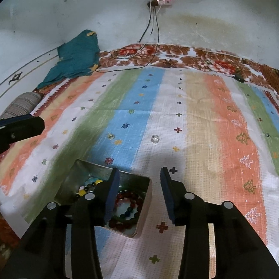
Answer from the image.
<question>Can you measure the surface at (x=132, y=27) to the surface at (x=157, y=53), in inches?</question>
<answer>12.3</answer>
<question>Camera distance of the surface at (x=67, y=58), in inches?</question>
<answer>28.4</answer>
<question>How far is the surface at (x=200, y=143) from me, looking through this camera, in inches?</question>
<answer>11.5</answer>
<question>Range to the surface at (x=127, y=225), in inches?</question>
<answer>7.4</answer>
